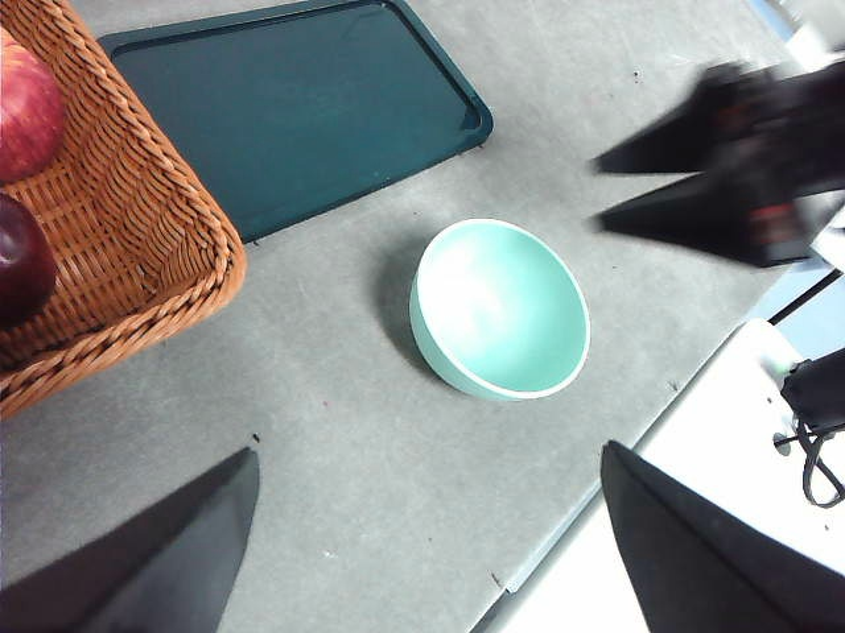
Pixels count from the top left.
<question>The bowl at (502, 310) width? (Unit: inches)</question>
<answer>4.6</answer>
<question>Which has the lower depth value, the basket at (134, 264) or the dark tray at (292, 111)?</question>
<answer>basket</answer>
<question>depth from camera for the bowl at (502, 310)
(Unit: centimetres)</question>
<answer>43.3</answer>
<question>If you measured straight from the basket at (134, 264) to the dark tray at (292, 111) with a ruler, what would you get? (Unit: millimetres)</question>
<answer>165</answer>
